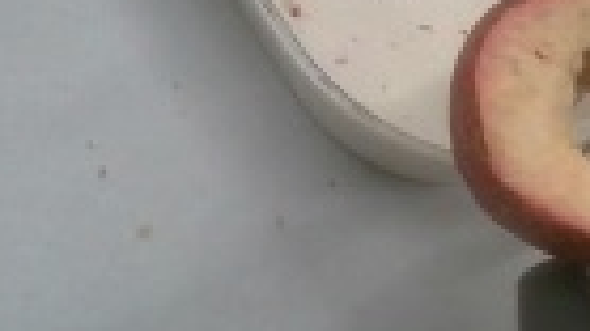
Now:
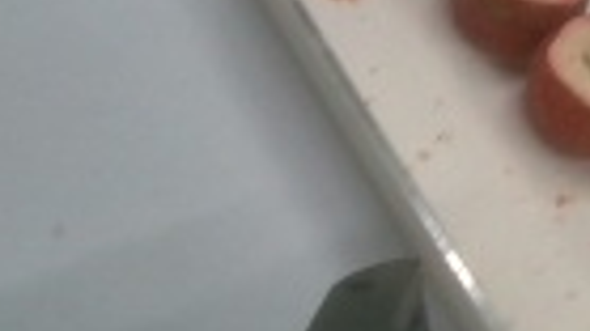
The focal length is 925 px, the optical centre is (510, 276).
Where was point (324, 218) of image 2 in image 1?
out of view
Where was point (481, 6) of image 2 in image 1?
out of view
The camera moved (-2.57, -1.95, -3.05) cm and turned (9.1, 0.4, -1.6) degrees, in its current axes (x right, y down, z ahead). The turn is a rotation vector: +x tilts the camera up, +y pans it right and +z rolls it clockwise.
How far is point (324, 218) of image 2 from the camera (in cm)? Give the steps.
Match in image 1: out of view, so can't triangulate
Depth by eye ≈ 16.8 cm
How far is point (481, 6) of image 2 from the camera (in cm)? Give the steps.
Match in image 1: out of view, so can't triangulate
Depth by eye ≈ 19.2 cm
